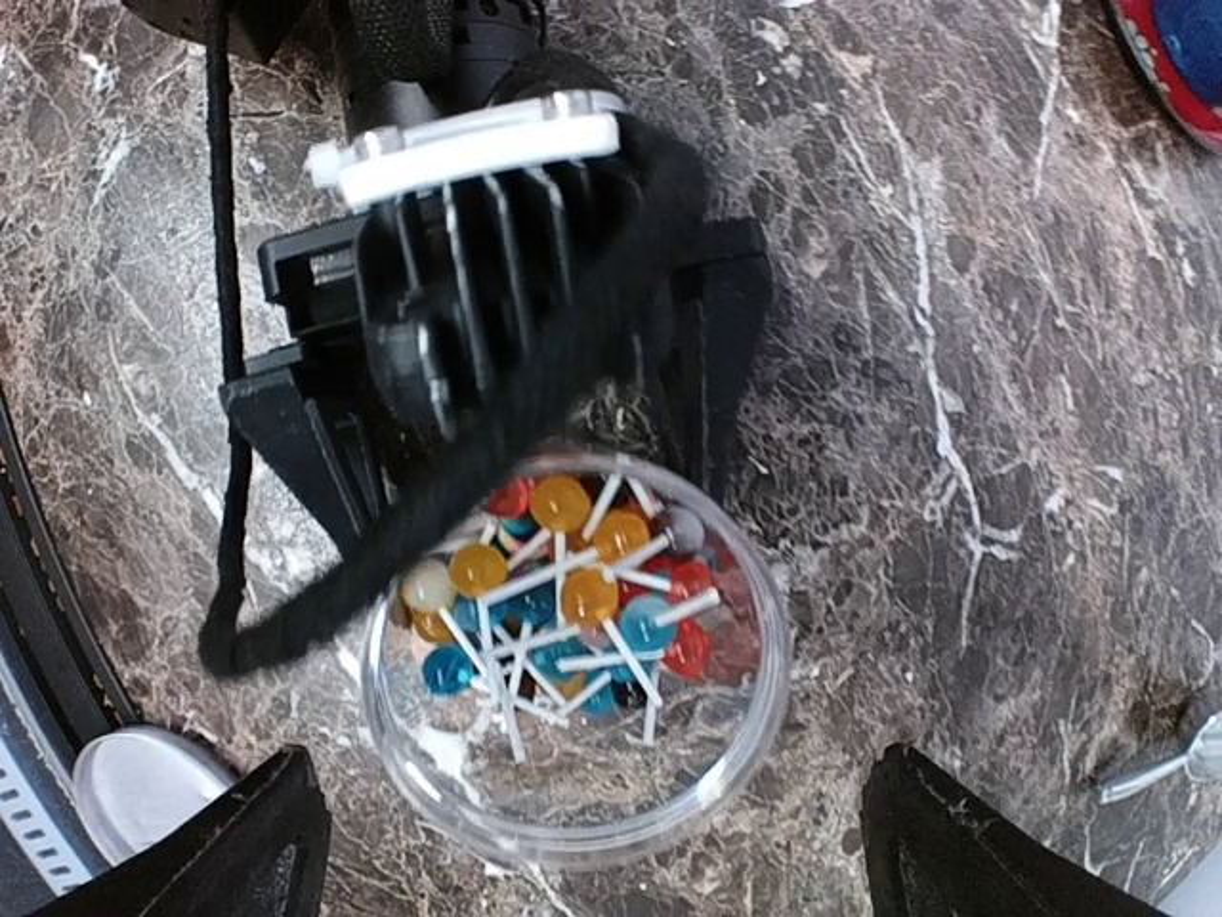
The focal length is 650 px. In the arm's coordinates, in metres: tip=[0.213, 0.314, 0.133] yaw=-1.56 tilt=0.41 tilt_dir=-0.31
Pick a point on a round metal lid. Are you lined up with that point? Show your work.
Round metal lid: pixel (142, 782)
Spot straight below the gripper: (558, 645)
Offset right in the picture ≈ -0.169 m
Offset up in the picture ≈ -0.083 m
Picture right, in the arm's axes = (cos(yaw), sin(yaw)) = (cos(-1.56), sin(-1.56)) = (0.011, -1.000)
Picture up, in the arm's axes = (-sin(yaw), cos(yaw)) = (1.000, 0.011)
Move = offset right · picture right + offset up · picture up = -0.169 · (0.011, -1.000) + (-0.083) · (1.000, 0.011) = (-0.085, 0.168) m
Target = tip + move = (0.213, 0.314) + (-0.085, 0.168) = (0.128, 0.482) m
Length of the move = √((-0.085)² + 0.168²) = 0.188 m
Lined up (within 0.02 m)? 0.188 ≥ 0.02, so no
